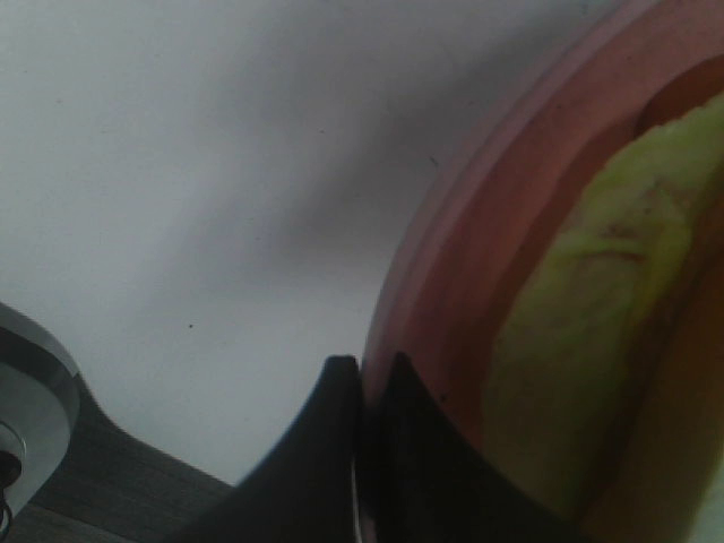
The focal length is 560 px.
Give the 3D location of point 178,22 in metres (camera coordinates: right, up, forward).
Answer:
(-0.058, 0.072, 0.180)

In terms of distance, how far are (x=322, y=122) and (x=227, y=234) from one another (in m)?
0.054

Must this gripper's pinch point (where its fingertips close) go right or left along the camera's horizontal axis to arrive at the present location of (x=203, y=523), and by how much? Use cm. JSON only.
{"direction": "left", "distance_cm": 1.8}

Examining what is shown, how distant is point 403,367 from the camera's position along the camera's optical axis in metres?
0.108

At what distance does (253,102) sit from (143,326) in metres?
0.093

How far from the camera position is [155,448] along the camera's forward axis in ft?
0.765

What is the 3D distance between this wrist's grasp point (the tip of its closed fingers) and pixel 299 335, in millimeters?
114

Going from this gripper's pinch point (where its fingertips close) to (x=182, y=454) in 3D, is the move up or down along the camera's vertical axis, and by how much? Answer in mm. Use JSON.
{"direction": "down", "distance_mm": 54}

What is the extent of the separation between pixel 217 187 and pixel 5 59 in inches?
2.87

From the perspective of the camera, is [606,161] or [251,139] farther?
[251,139]

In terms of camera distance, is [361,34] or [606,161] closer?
[606,161]

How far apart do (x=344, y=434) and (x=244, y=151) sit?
0.136 metres

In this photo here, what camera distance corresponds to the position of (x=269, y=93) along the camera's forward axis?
0.640 feet

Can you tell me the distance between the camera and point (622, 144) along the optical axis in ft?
0.390

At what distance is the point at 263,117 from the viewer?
19.7 centimetres

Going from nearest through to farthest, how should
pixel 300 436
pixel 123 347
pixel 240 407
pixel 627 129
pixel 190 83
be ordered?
pixel 300 436 < pixel 627 129 < pixel 190 83 < pixel 123 347 < pixel 240 407

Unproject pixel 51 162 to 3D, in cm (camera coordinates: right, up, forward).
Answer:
(-10.1, 2.8, 18.6)

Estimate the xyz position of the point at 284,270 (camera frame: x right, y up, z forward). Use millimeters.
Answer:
(-30, -8, 220)

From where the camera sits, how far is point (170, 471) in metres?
0.239

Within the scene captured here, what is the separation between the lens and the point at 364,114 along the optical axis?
20.7 cm

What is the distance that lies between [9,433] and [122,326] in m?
0.053

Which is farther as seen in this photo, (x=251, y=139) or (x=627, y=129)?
(x=251, y=139)

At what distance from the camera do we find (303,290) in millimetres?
225

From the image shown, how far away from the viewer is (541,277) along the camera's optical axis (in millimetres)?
121

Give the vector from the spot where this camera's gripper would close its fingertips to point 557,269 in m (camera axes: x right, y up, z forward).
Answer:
(0.041, 0.027, 0.001)

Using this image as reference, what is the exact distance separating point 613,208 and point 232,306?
0.147 metres

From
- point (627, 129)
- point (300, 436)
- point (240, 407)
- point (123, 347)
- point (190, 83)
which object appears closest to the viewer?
point (300, 436)
